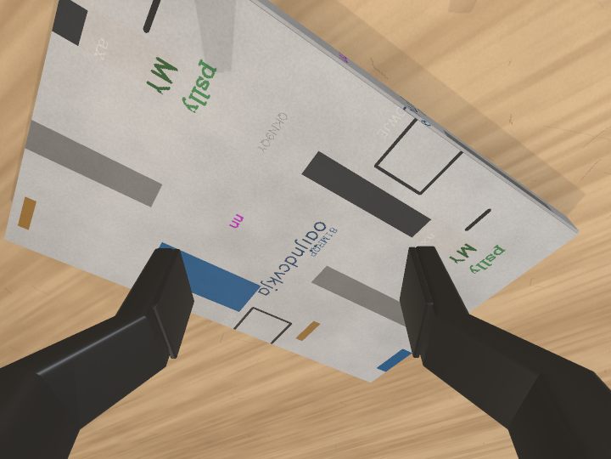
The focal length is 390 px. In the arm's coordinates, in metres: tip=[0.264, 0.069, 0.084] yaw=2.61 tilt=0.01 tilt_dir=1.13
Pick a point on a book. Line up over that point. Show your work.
Book: at (260, 177)
Spot straight below the gripper: (298, 189)
Error right in the image ~ -0.014 m
Error up in the image ~ 0.006 m
Image right, in the arm's axes = (cos(yaw), sin(yaw)) = (cos(2.61), sin(2.61)) = (-0.862, 0.507)
Image up, in the arm's axes = (-sin(yaw), cos(yaw)) = (-0.507, -0.862)
Move = error right * image right + error up * image up = -0.014 * (-0.862, 0.507) + 0.006 * (-0.507, -0.862) = (0.009, -0.012) m
Target = tip + move = (0.264, 0.069) + (0.009, -0.012) = (0.273, 0.057) m
Distance to move = sqrt(0.009**2 + (-0.012)**2) = 0.015 m
Lined up to begin with (within 0.02 m)? 0.015 < 0.02, so yes
